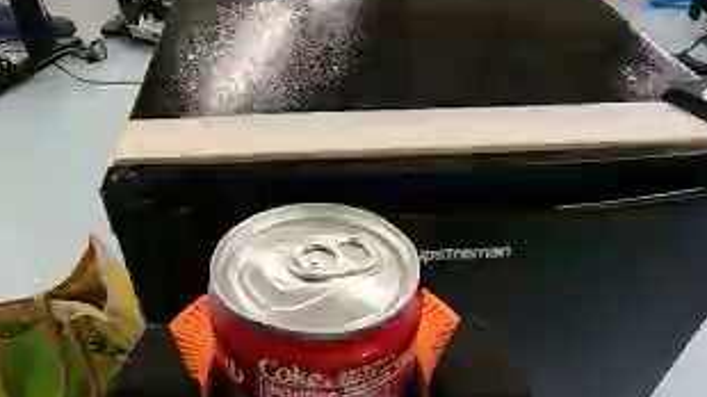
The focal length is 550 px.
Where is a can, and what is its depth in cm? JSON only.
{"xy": [313, 281], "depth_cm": 14.7}
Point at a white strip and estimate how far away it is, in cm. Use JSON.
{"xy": [505, 128], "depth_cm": 39.0}
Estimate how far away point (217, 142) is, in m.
0.38
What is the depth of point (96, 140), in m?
1.87
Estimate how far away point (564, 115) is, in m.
0.41
